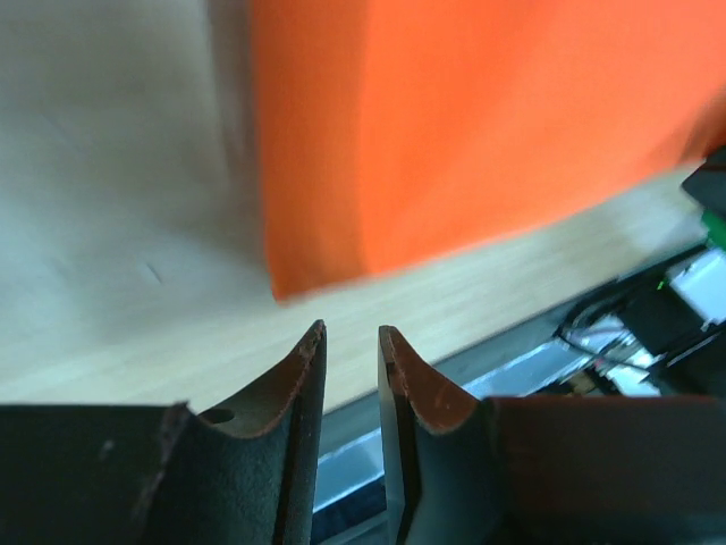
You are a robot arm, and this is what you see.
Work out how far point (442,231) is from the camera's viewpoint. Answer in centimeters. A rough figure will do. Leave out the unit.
16
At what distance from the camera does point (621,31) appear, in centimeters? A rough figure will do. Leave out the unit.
12
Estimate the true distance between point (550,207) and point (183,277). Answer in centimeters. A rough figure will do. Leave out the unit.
15
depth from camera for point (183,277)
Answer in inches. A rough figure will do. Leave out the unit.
5
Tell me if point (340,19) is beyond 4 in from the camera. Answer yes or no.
no
